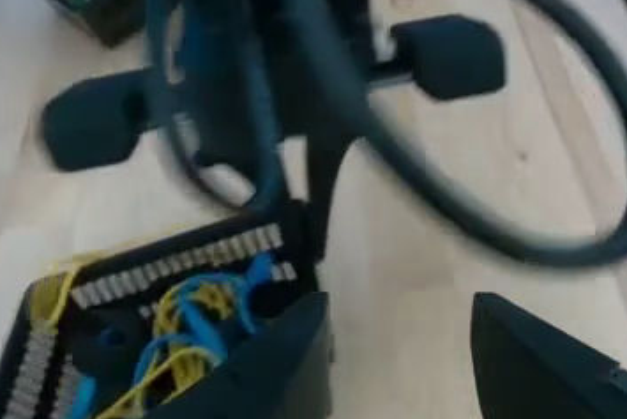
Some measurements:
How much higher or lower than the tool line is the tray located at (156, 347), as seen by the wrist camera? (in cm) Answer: down 10.0
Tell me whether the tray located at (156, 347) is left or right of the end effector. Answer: left
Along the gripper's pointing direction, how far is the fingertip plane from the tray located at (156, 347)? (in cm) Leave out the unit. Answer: 14.7
